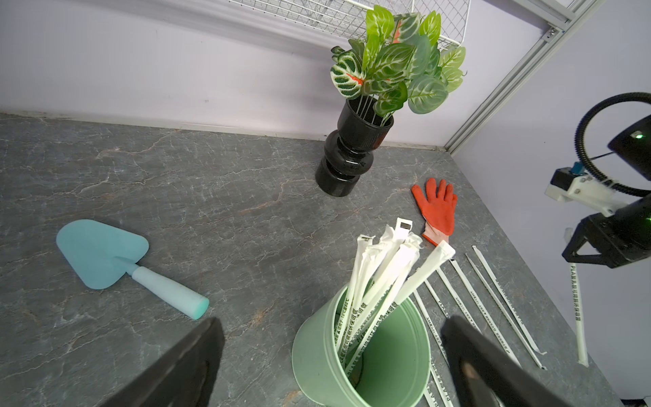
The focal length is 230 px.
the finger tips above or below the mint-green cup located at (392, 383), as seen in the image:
Above
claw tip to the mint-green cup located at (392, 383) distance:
20.8 cm
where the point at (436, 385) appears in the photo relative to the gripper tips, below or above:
Below
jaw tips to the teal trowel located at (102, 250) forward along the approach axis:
17.8 cm
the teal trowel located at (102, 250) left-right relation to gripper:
Left
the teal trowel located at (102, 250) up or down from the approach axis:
Down
